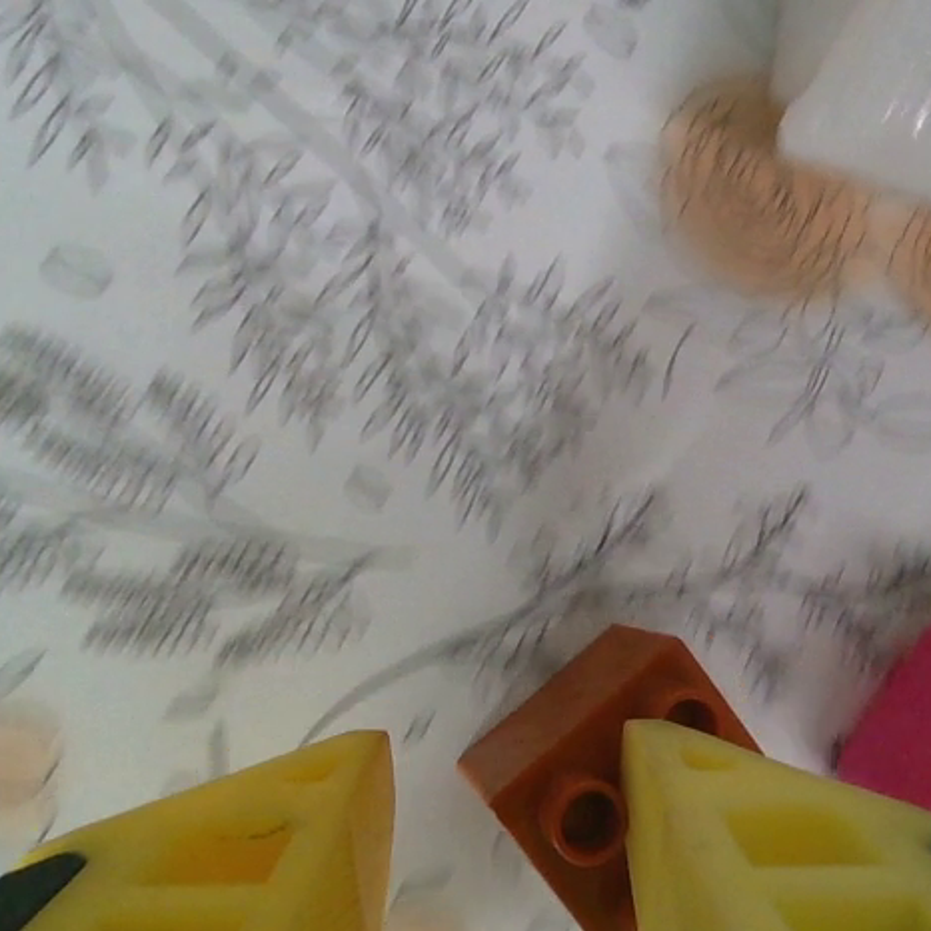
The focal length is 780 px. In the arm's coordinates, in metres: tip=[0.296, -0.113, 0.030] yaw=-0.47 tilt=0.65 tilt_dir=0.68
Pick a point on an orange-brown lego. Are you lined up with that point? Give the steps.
Orange-brown lego: at (546, 768)
Spot straight below the gripper: (507, 765)
Error right in the picture ≈ 0.004 m
Error up in the picture ≈ 0.000 m
Picture right, in the arm's axes = (cos(yaw), sin(yaw)) = (cos(-0.47), sin(-0.47)) = (0.892, -0.453)
Picture up, in the arm's axes = (-sin(yaw), cos(yaw)) = (0.453, 0.892)
Move = error right * picture right + error up * picture up = 0.004 * (0.892, -0.453) + 0.000 * (0.453, 0.892) = (0.004, -0.002) m
Target = tip + move = (0.296, -0.113) + (0.004, -0.002) = (0.300, -0.115) m
Distance to move = sqrt(0.004^2 + (-0.002)^2) = 0.004 m
Lined up (within 0.02 m)? 0.004 < 0.02, so yes
